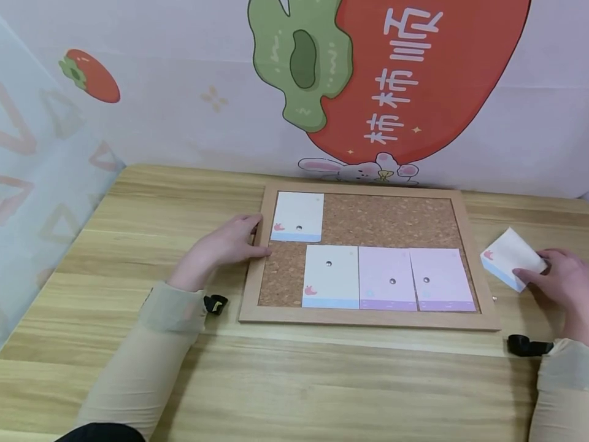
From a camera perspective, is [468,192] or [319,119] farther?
[468,192]

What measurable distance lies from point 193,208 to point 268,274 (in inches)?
8.70

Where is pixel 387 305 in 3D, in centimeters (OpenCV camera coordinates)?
(14.5, 14.6, 43.8)

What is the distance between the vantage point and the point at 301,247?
0.508 metres

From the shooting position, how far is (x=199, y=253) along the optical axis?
39.5 cm

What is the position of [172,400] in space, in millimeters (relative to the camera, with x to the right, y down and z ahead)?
(-159, 263, 404)

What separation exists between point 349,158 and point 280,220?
0.590 feet

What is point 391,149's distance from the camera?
1.616 ft

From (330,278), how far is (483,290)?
9.95 inches

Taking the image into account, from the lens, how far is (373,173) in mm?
550

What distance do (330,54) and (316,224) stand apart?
0.297 meters

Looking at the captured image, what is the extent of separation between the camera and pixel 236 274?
504 millimetres

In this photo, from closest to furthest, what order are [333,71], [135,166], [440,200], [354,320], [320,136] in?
[333,71]
[354,320]
[320,136]
[440,200]
[135,166]

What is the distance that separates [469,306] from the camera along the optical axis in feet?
1.400

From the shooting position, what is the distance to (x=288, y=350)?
427 millimetres

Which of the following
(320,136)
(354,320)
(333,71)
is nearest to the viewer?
(333,71)

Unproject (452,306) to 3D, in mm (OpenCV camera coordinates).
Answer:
(247, 149, 427)

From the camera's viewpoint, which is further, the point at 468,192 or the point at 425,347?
the point at 468,192

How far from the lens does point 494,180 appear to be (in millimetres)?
559

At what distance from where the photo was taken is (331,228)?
529mm

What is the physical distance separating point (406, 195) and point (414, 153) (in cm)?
10.7

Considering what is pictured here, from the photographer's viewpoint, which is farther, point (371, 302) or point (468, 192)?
point (468, 192)

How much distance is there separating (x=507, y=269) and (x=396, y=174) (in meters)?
0.274
